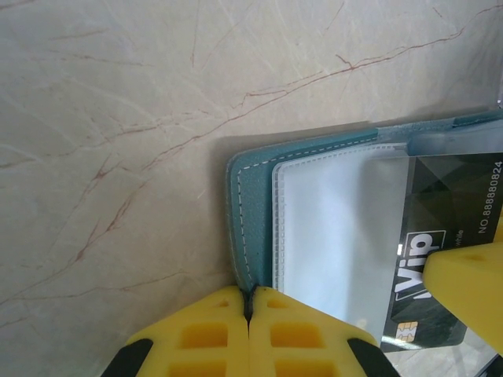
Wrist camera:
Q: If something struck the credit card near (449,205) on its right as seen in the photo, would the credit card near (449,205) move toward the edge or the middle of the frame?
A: The middle
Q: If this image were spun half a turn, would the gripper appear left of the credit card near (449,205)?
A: No
